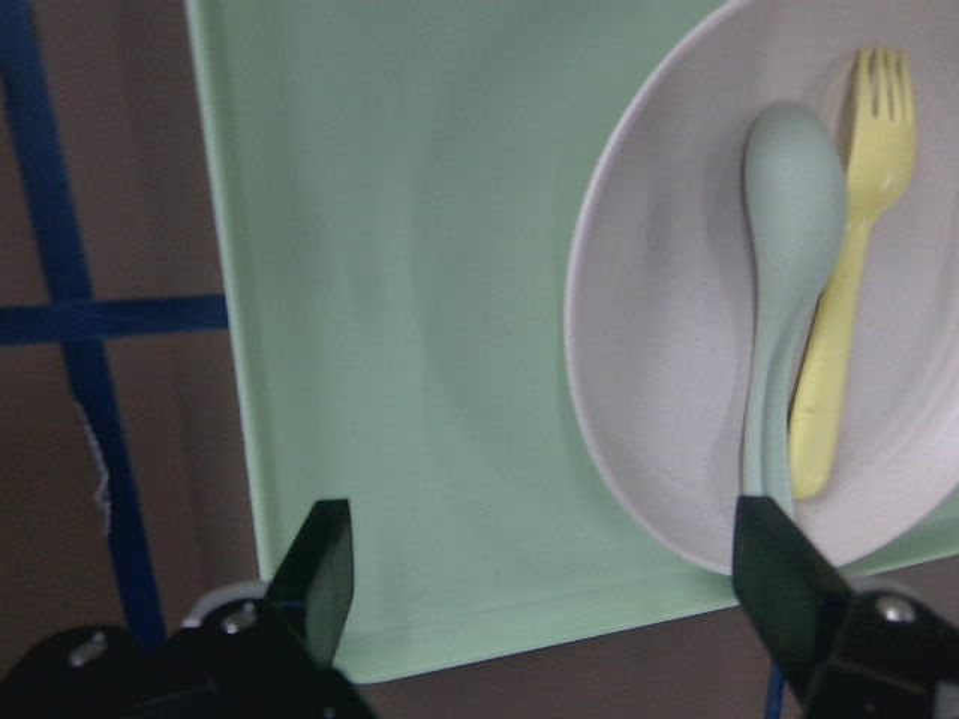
I'd like the distance from the camera to the grey-green spoon. (Unit: mm) Digits only. 225
What's the camera's distance to the plate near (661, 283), in mm? Digits only. 234
move needed by the fingertips to reach the fork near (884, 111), gripper frame
(Unit: mm) 117 to the right / 103 up / 99 forward
